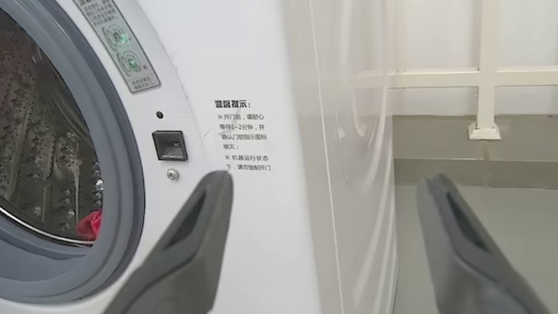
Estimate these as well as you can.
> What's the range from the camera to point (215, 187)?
Roughly 10.2 cm.
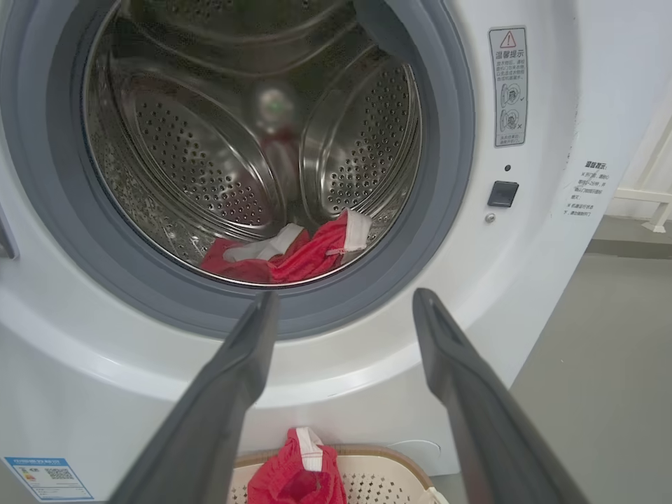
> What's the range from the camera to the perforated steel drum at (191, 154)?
Roughly 60.1 cm.
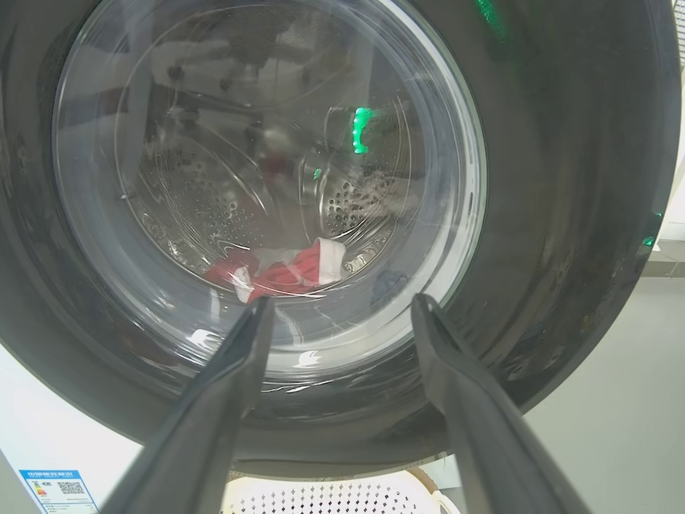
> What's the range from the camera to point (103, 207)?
Roughly 29.7 cm.
